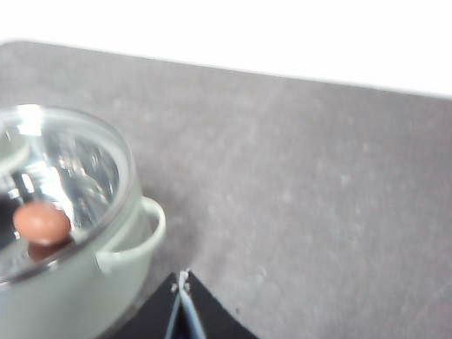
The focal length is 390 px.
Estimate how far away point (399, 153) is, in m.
0.549
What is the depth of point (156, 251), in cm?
45.3
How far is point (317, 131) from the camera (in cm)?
60.0
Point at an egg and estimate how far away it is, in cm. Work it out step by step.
Position in the image: (40, 223)
Endpoints: (14, 223), (69, 223)
Size in pixels = 69 − 14 = 55 px
Real size ≈ 4.9 cm
Distance from the camera = focal length × real size ÷ size in pixels = 390 × 4.9 ÷ 55 = 34.7 cm
